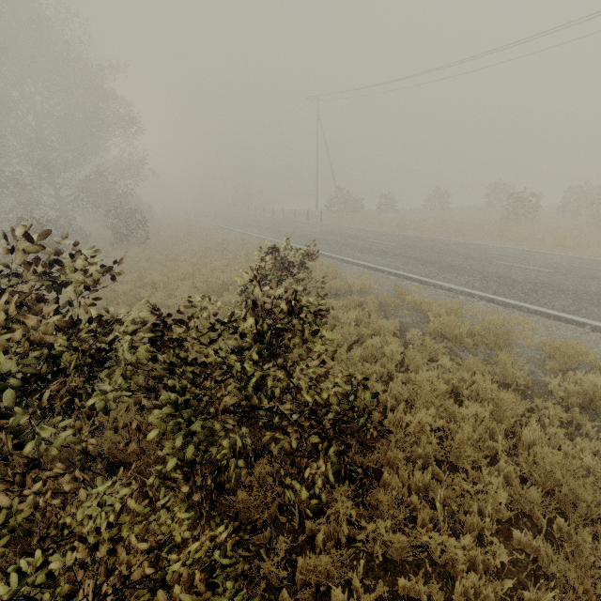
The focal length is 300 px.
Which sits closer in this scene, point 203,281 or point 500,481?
point 500,481

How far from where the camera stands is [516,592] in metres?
3.12

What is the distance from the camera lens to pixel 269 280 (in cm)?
761

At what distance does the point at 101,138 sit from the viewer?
89.4 ft

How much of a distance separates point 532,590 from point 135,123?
33955 millimetres

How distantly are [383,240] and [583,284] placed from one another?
380 inches

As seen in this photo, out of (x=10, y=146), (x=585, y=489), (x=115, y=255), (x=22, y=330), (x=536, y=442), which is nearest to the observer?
(x=22, y=330)

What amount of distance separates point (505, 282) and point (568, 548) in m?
9.03

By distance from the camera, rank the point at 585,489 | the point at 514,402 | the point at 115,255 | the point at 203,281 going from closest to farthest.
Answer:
the point at 585,489 < the point at 514,402 < the point at 203,281 < the point at 115,255

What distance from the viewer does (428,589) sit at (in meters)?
3.24

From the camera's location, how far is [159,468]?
420 centimetres

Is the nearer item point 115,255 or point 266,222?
point 115,255

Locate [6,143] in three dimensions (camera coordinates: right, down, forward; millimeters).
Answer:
(-21691, -11589, 22141)

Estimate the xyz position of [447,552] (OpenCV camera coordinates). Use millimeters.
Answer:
(1623, 2784, 3318)

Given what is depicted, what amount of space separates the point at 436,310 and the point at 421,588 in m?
6.51

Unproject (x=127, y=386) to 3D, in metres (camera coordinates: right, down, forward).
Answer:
(-1.90, 0.94, 3.30)

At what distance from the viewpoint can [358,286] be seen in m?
10.7

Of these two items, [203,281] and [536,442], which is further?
[203,281]

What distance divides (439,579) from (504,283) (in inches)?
383

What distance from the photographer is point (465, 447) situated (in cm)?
428

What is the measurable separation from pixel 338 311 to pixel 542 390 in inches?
211

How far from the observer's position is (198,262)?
51.8 feet

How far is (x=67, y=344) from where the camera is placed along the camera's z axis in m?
3.02
